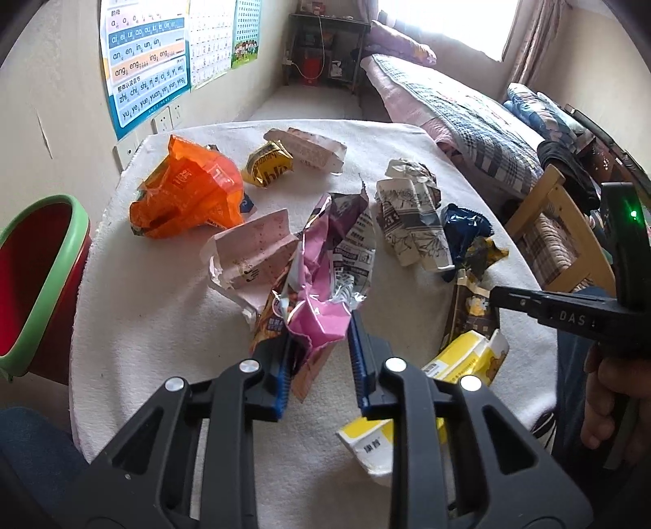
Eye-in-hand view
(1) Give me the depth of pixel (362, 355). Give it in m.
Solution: 0.084 m
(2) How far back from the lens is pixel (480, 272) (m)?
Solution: 0.207 m
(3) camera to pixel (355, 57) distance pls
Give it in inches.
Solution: 69.4 in
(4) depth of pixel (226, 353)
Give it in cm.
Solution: 16.0 cm
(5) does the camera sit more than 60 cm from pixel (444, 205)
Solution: no
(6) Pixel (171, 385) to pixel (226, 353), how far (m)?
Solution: 0.103 m
